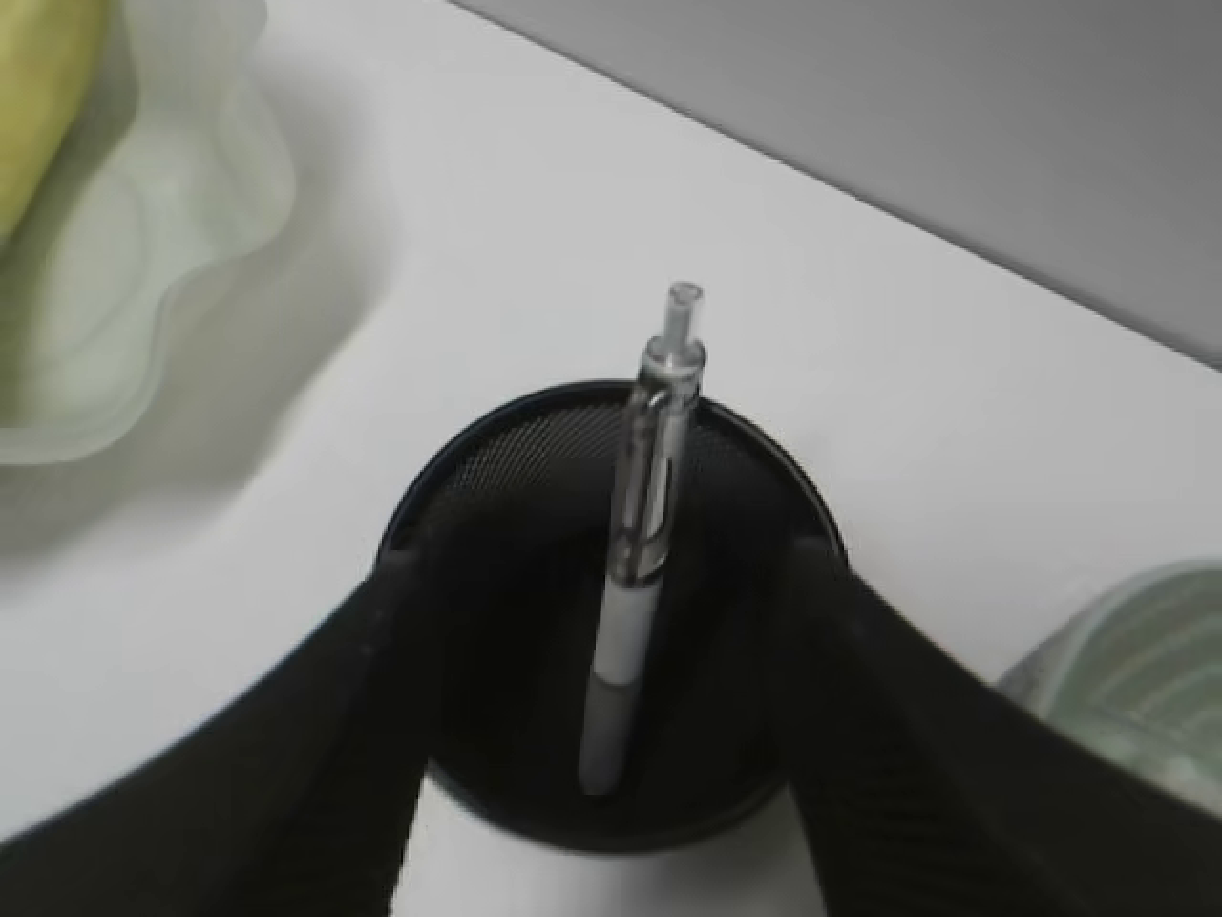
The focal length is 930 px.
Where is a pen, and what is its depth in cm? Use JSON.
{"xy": [642, 556], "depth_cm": 15.6}
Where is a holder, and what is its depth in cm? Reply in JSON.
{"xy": [430, 514], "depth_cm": 17.7}
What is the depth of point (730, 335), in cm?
29.3
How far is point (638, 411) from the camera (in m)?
0.148
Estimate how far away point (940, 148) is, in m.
0.277
